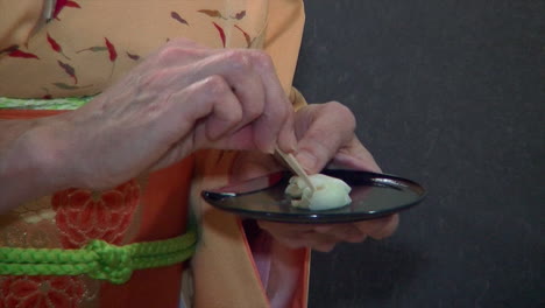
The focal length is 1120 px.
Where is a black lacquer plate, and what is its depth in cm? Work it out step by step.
Position in the image: (281, 209)
Endpoints: (206, 200), (425, 193)
Apparent size = sqrt((425 - 206)**2 + (200 - 193)**2) = 219 px
True size ~ 16.8 cm
Depth = focal length * true size / apparent size = 1120 * 16.8 / 219 = 85.9 cm
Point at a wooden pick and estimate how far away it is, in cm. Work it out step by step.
Position in the image: (295, 167)
Endpoints: (276, 147), (315, 189)
Apparent size = sqrt((315 - 276)**2 + (189 - 147)**2) = 57 px
True size ~ 4.4 cm
Depth = focal length * true size / apparent size = 1120 * 4.4 / 57 = 86.5 cm
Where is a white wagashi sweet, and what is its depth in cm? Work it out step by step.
Position in the image: (320, 195)
Endpoints: (285, 191), (348, 195)
Apparent size = sqrt((348 - 285)**2 + (195 - 191)**2) = 63 px
True size ~ 4.8 cm
Depth = focal length * true size / apparent size = 1120 * 4.8 / 63 = 85.3 cm
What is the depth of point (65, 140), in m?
0.761
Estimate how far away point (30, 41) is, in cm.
83.9
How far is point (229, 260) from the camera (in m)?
0.928
